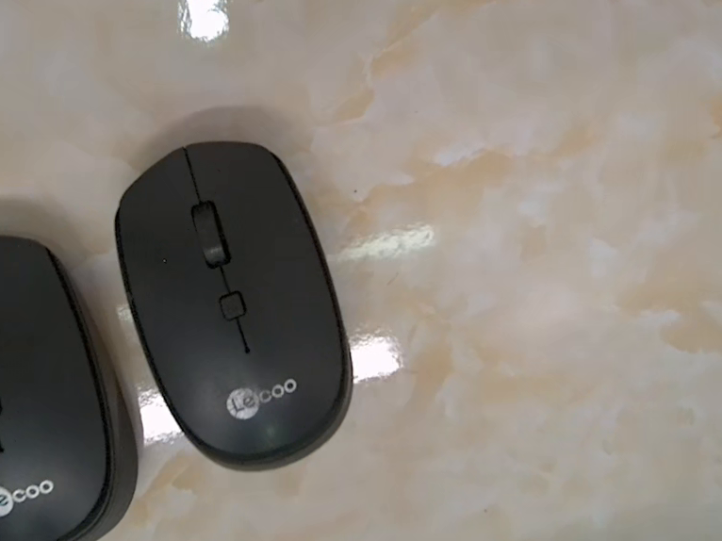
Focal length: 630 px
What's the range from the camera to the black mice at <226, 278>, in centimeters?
17.6 centimeters.

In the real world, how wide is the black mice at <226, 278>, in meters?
0.056 meters.

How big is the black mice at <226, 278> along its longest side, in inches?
3.6 inches.

